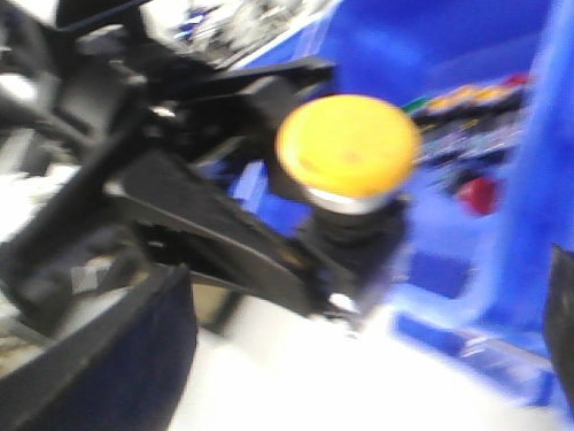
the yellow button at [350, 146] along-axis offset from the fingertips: 5.1cm
